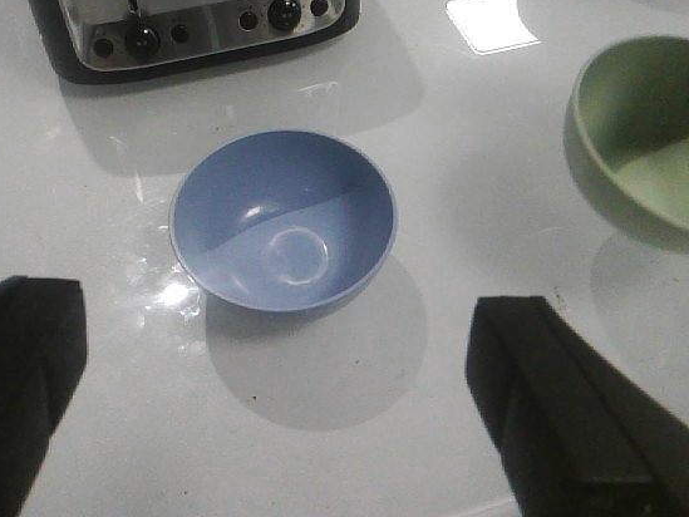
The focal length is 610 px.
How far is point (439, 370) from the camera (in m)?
0.360
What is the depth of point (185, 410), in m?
0.351
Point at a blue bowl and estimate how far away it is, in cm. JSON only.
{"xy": [283, 218], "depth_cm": 42.7}
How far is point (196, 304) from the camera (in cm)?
39.4
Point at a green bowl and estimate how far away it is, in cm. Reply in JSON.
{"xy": [631, 89], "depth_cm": 37.6}
